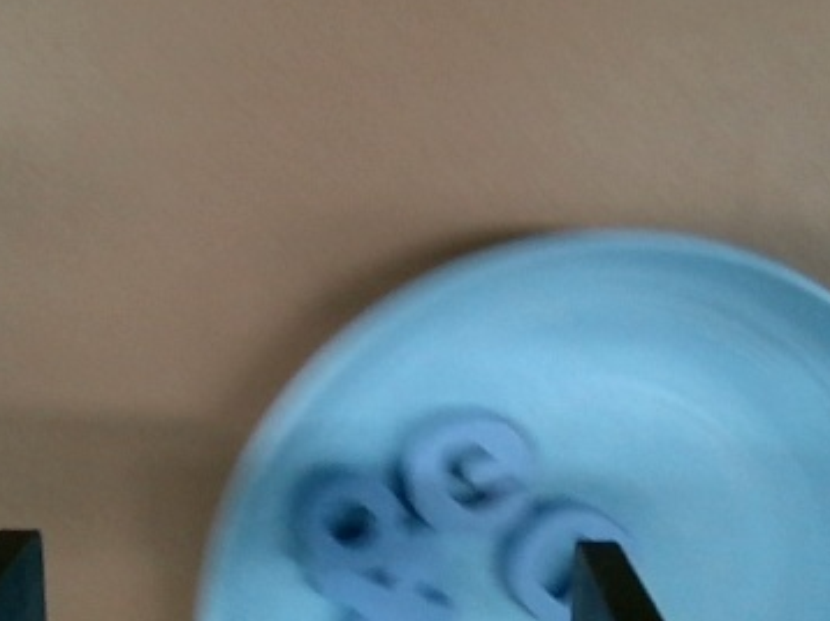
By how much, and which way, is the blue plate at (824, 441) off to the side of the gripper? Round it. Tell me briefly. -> Something like 5 in to the right.
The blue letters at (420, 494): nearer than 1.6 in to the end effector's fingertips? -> no
